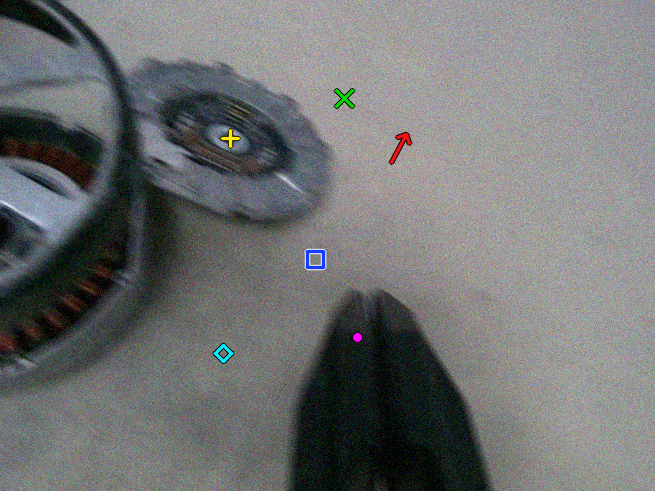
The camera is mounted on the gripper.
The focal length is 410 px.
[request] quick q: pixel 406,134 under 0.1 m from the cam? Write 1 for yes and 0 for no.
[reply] 0
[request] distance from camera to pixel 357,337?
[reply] 0.076 m
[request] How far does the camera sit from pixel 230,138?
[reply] 0.157 m
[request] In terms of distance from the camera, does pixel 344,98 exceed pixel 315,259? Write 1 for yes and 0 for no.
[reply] 1
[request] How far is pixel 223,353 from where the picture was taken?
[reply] 0.122 m
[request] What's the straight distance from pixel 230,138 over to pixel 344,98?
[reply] 0.066 m
